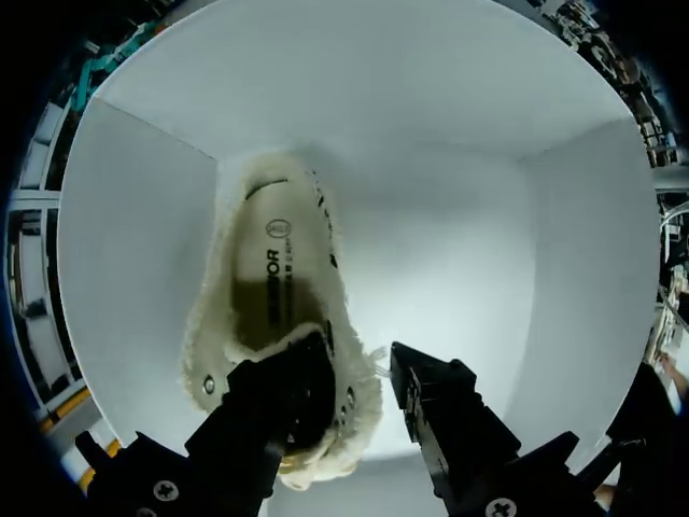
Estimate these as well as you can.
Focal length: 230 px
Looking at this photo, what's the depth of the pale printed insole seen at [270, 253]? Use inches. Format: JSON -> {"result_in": 4.7}
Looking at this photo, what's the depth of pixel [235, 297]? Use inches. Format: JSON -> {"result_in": 4.7}
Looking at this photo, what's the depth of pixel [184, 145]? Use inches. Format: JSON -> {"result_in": 4.5}
